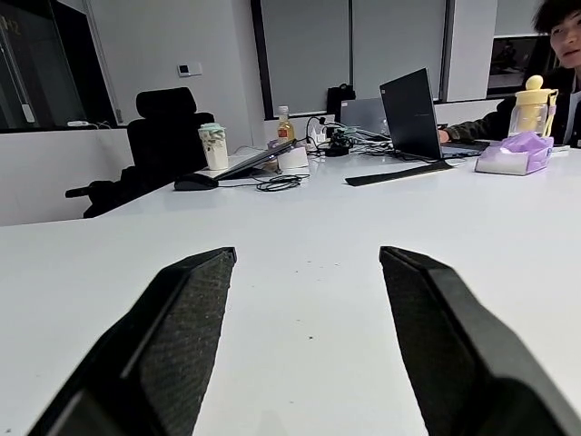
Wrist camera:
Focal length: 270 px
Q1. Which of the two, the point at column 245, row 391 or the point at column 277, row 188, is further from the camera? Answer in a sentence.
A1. Of the point at column 245, row 391 and the point at column 277, row 188, the one with the larger depth is the point at column 277, row 188.

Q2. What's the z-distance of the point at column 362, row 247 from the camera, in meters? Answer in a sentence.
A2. By my estimate, the point at column 362, row 247 is 0.291 m from the camera.

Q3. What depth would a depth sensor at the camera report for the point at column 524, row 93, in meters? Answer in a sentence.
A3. The scene depth at the point at column 524, row 93 is 0.655 m.

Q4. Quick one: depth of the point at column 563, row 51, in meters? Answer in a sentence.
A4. The scene depth at the point at column 563, row 51 is 0.809 m.

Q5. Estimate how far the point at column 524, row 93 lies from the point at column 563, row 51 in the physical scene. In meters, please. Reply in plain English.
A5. Straight-line distance, the point at column 563, row 51 to the point at column 524, row 93: 0.374 m.

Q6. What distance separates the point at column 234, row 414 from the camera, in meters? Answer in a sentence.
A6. The point at column 234, row 414 sits 0.132 m from the camera.

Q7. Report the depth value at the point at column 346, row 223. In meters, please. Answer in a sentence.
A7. The point at column 346, row 223 appears at a camera distance of 0.360 m.

